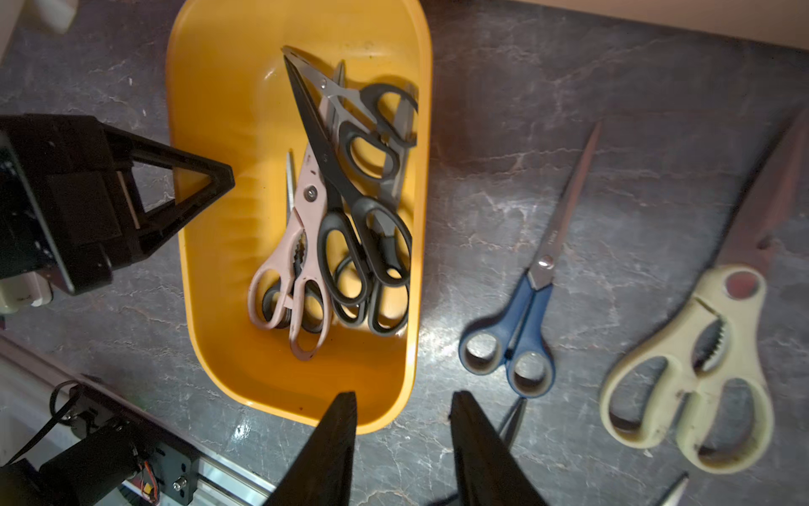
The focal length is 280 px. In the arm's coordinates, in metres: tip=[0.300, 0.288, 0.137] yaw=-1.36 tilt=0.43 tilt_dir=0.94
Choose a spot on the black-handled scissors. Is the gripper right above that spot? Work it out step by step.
Black-handled scissors: at (366, 208)
Going straight down, the gripper lands at: (449, 296)
Gap right in the image ≈ -0.056 m
Gap up in the image ≈ 0.061 m
Image right, in the arm's axes = (cos(yaw), sin(yaw)) = (cos(-1.36), sin(-1.36)) = (0.209, -0.978)
Image up, in the arm's axes = (-sin(yaw), cos(yaw)) = (0.978, 0.209)
Move = gap right · image right + gap up · image up = -0.056 · (0.209, -0.978) + 0.061 · (0.978, 0.209) = (0.048, 0.068) m
New position = tip + move = (0.300, 0.288) + (0.048, 0.068) = (0.348, 0.356) m
Length of the move = √(0.048² + 0.068²) = 0.083 m
Lined up (within 0.02 m)? 0.083 ≥ 0.02, so no
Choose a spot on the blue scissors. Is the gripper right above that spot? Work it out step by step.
Blue scissors: at (515, 331)
Going straight down, the gripper lands at: (449, 296)
Gap right in the image ≈ 0.047 m
Gap up in the image ≈ -0.018 m
Image right, in the arm's axes = (cos(yaw), sin(yaw)) = (cos(-1.36), sin(-1.36)) = (0.209, -0.978)
Image up, in the arm's axes = (-sin(yaw), cos(yaw)) = (0.978, 0.209)
Move = gap right · image right + gap up · image up = 0.047 · (0.209, -0.978) + (-0.018) · (0.978, 0.209) = (-0.008, -0.050) m
New position = tip + move = (0.300, 0.288) + (-0.008, -0.050) = (0.292, 0.238) m
Length of the move = √((-0.008)² + (-0.050)²) = 0.051 m
Lined up (within 0.02 m)? 0.051 ≥ 0.02, so no
